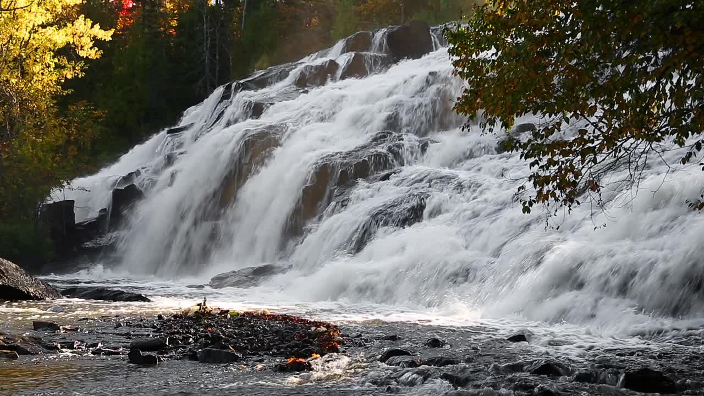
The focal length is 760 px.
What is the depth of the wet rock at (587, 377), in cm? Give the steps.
Endpoints: (573, 377), (598, 377)
Physical size ~ 30.0 cm
Apparent size = 598 - 573 = 25 px
Depth = focal length * physical size / apparent size = 760 * 30.0 / 25 = 912.0 cm
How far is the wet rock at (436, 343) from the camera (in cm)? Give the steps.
Endpoints: (423, 343), (446, 344)
Physical size ~ 34.7 cm
Apparent size = sqrt((446 - 423)**2 + (344 - 343)**2) = 23 px
Depth = focal length * physical size / apparent size = 760 * 34.7 / 23 = 1146.6 cm
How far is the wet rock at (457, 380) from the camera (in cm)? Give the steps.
Endpoints: (439, 376), (469, 382)
Physical size ~ 36.0 cm
Apparent size = sqrt((469 - 439)**2 + (382 - 376)**2) = 31 px
Depth = focal length * physical size / apparent size = 760 * 36.0 / 31 = 882.6 cm
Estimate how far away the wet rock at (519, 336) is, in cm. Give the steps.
Endpoints: (506, 337), (530, 336)
Physical size ~ 35.9 cm
Apparent size = sqrt((530 - 506)**2 + (337 - 336)**2) = 24 px
Depth = focal length * physical size / apparent size = 760 * 35.9 / 24 = 1136.8 cm
